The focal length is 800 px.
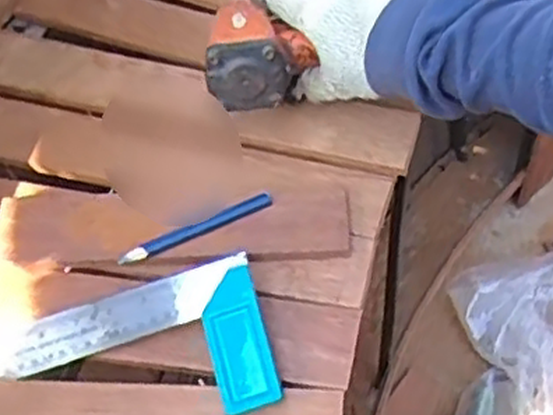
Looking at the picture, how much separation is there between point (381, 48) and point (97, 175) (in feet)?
0.905

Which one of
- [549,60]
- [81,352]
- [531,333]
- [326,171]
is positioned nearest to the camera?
[549,60]

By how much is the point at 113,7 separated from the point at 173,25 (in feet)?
0.246

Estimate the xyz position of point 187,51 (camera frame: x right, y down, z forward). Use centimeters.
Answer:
(-8.3, -15.0, 78.3)

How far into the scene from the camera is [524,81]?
20.20 inches

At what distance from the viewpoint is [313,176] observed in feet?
2.185

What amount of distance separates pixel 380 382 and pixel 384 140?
2.803 ft

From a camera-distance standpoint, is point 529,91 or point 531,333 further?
point 531,333

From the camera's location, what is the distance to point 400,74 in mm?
583

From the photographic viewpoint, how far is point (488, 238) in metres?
1.652

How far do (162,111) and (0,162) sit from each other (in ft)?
0.486

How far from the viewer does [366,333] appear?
1.467 metres

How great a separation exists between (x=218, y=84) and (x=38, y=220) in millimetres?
178

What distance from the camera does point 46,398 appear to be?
55.9cm

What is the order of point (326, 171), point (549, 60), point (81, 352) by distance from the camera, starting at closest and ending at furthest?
point (549, 60) < point (81, 352) < point (326, 171)

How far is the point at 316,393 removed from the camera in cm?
54.4

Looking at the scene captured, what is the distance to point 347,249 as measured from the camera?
0.608m

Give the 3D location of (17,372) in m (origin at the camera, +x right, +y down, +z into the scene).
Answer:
(-0.185, 0.119, 0.594)

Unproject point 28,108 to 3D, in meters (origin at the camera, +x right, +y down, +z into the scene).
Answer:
(-0.222, -0.089, 0.753)

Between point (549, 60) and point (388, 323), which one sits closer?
point (549, 60)

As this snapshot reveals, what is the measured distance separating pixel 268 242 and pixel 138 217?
4.28 inches

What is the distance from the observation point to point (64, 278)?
628 mm

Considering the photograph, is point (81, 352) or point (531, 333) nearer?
point (81, 352)
